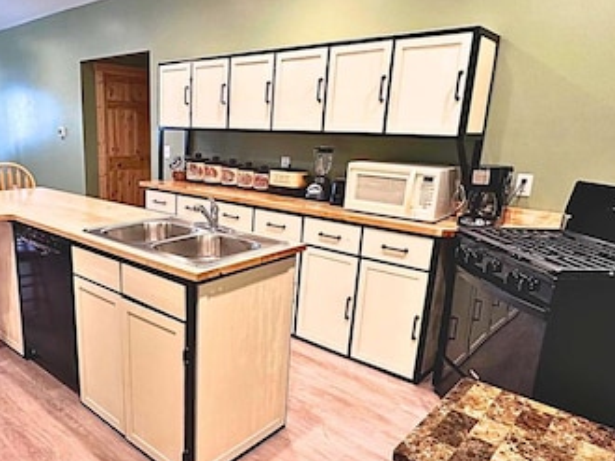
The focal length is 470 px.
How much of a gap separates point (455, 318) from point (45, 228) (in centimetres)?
211

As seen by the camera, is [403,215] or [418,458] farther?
[403,215]

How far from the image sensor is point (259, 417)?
2.05 m

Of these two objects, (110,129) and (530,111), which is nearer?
(530,111)

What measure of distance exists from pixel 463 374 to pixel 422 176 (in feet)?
3.40

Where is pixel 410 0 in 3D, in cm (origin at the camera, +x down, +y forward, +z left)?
(-137, 311, -56)

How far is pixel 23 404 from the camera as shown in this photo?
209cm

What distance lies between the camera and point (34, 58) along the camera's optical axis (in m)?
5.63

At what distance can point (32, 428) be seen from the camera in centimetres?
193

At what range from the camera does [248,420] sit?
1984 millimetres

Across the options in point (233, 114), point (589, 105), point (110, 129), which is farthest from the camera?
point (110, 129)

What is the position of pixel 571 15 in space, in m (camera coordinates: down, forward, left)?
(-1.04, 2.72, -1.23)

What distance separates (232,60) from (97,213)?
1621mm

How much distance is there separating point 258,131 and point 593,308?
2375 mm

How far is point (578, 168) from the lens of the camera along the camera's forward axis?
9.11ft

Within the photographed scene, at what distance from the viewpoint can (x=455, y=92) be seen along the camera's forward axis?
2676 mm

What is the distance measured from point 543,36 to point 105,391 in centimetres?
282

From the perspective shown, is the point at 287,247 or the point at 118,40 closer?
the point at 287,247

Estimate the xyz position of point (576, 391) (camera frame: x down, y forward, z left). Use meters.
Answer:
(0.64, 2.12, -1.01)

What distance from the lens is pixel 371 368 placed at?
2.88 meters

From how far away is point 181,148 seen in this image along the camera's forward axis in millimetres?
4373

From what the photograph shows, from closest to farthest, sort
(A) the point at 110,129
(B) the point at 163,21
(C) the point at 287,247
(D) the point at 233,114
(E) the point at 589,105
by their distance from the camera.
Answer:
(C) the point at 287,247, (E) the point at 589,105, (D) the point at 233,114, (B) the point at 163,21, (A) the point at 110,129

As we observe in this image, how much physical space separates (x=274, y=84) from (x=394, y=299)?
1.61 metres
